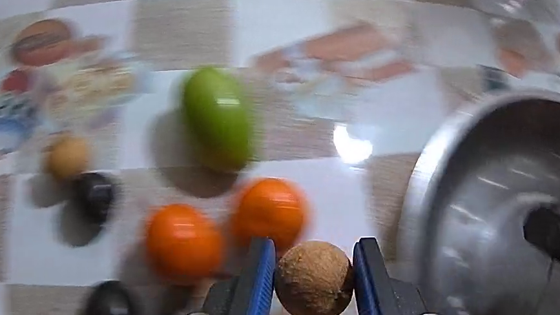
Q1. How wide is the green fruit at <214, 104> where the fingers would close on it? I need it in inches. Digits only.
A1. 1.3

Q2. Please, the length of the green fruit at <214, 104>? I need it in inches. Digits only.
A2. 2.1

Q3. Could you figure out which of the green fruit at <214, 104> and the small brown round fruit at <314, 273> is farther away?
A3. green fruit

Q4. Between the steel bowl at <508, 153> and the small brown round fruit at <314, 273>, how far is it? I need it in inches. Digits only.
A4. 7.3

